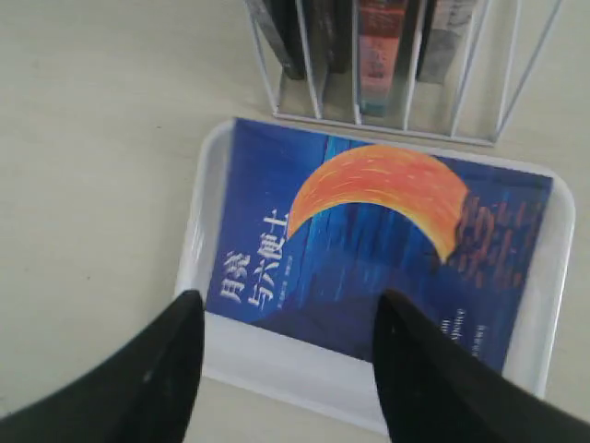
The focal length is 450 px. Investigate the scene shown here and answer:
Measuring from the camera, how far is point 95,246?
0.384 meters

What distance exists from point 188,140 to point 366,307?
7.52 inches

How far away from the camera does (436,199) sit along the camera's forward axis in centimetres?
30.8

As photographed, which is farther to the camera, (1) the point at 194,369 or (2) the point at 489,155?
(2) the point at 489,155

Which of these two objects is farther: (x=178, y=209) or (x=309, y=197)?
(x=178, y=209)

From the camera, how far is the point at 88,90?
39.6 cm

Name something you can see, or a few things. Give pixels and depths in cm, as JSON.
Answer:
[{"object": "blue book", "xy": [369, 240], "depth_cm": 31.8}, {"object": "tray", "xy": [268, 365], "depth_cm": 33.7}, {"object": "rack", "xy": [387, 129], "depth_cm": 32.8}, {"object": "pink-and-teal-spined book", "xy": [380, 47], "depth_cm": 20.3}]

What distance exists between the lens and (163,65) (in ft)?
1.247

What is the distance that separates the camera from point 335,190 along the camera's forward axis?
32.6 cm

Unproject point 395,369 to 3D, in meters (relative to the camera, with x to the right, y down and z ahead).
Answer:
(0.023, 0.037, 0.101)

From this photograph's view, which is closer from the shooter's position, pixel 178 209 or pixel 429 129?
pixel 429 129

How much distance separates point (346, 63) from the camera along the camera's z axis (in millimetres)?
327

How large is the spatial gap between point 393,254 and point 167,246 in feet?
0.588

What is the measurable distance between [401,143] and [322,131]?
60 millimetres

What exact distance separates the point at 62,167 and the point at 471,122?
13.19 inches

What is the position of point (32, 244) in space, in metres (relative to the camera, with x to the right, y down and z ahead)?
(-0.227, 0.037, 0.399)

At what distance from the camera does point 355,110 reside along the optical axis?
322mm

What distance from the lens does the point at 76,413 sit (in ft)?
0.210
